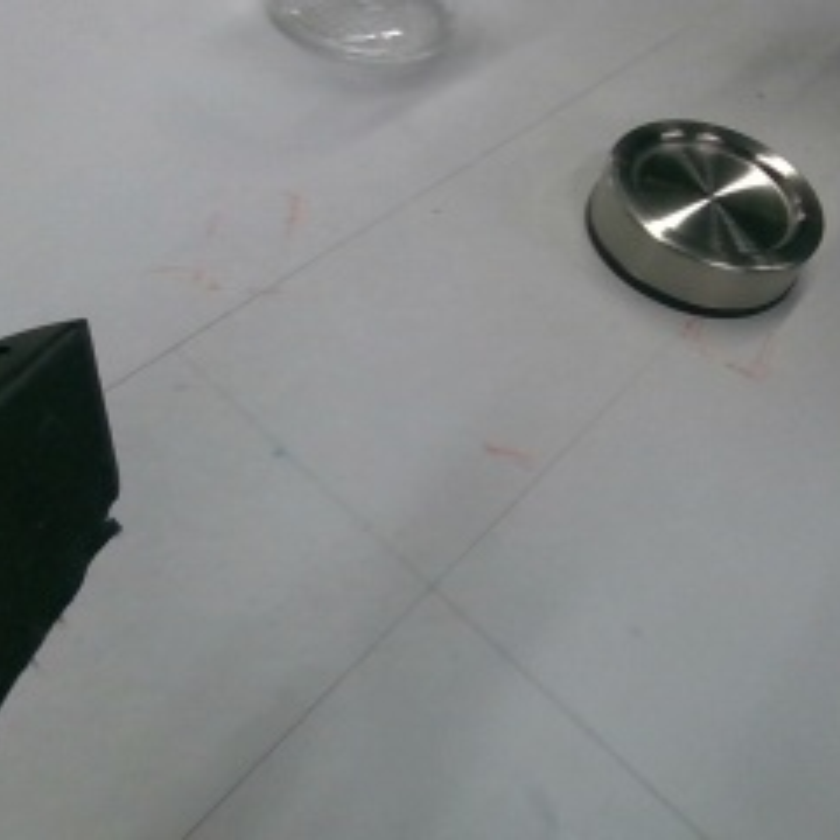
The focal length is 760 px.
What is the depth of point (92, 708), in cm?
14.6
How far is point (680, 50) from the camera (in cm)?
32.2
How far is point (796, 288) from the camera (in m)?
0.25
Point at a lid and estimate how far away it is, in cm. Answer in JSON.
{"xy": [705, 215], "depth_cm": 23.4}
